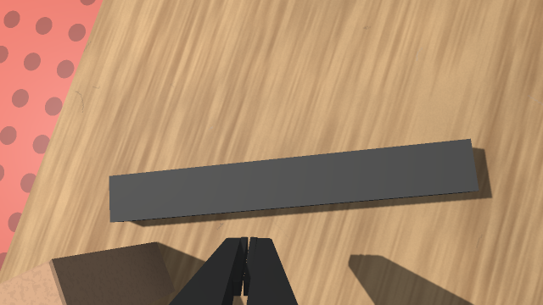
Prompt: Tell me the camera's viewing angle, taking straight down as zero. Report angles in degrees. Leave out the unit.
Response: 12

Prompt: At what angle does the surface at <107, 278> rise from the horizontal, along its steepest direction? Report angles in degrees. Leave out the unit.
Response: 90

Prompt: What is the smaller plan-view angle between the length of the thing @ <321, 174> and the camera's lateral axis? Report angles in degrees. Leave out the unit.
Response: 5

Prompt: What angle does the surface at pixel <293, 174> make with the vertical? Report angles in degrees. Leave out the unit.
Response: 90

